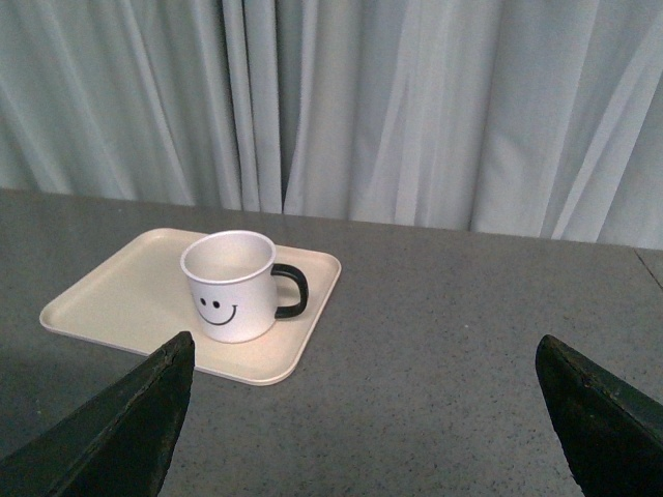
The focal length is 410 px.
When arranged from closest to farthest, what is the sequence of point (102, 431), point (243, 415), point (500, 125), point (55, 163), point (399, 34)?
point (102, 431) < point (243, 415) < point (399, 34) < point (500, 125) < point (55, 163)

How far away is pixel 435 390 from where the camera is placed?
1.239 ft

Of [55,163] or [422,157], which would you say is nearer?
[422,157]

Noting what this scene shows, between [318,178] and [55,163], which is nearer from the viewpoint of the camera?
[318,178]

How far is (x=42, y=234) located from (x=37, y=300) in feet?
0.635

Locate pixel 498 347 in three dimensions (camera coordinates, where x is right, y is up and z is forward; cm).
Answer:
(17.2, -9.7, 42.4)

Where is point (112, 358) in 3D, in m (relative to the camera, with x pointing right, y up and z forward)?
(-0.221, -0.106, 0.413)

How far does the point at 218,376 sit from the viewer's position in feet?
1.285

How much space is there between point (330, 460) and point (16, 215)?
687mm

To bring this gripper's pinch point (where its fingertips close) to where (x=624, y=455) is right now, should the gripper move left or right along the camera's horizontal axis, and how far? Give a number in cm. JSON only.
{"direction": "right", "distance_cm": 4.4}

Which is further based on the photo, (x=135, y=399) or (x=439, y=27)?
(x=439, y=27)

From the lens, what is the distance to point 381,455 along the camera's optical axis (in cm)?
32.5

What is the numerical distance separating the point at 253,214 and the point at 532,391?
1.599 ft

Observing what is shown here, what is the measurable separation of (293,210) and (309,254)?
139 millimetres

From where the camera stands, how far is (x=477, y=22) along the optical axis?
1.605 ft

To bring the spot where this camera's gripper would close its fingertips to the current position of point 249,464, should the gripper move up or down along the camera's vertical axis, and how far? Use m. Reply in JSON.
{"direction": "down", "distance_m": 0.142}

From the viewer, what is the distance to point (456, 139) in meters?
0.579

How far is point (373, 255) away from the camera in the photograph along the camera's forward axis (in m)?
0.579

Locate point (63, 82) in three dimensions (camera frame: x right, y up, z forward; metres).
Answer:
(-0.424, 0.271, 0.646)

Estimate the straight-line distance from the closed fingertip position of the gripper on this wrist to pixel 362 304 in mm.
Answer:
386

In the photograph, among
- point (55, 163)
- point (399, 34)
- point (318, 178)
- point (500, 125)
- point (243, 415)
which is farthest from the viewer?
point (55, 163)

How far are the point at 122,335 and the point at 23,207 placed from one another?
0.457m

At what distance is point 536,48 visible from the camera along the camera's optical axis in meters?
0.461

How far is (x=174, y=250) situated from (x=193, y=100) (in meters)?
0.231

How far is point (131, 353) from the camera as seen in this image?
418 millimetres

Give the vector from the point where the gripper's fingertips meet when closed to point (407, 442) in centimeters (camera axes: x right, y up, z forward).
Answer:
(5.4, -13.1, 23.4)

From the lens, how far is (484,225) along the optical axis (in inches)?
24.27
